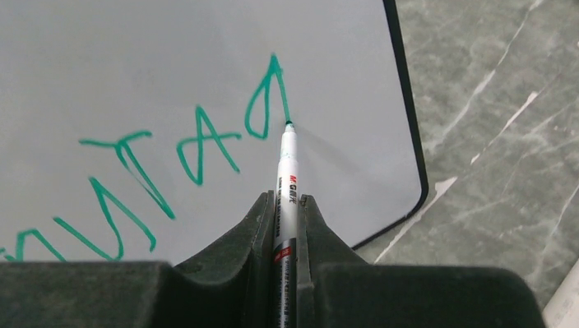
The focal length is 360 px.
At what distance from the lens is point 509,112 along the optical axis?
0.308m

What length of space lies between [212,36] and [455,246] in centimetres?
24.4

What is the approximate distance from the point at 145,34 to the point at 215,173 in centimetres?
7.5

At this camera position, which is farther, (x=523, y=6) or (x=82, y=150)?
(x=523, y=6)

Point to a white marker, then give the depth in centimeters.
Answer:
(287, 177), 15.3 centimeters

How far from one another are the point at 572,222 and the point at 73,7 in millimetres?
350

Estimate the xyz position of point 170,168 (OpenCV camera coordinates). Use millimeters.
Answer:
(-58, 2, 177)

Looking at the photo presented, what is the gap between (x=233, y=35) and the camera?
15.1cm

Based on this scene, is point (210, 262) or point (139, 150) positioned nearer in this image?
point (210, 262)

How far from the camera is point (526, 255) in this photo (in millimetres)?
272

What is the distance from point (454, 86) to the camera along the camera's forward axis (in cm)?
32.4

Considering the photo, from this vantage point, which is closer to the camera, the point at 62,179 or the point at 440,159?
the point at 62,179

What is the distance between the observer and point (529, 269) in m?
0.268

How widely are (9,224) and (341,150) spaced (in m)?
0.167

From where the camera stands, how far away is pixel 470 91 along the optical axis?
32.0 centimetres

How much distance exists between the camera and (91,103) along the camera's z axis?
0.149m

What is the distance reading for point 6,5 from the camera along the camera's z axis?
0.400 ft

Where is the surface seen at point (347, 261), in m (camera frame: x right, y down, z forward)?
(0.013, 0.022, 0.082)
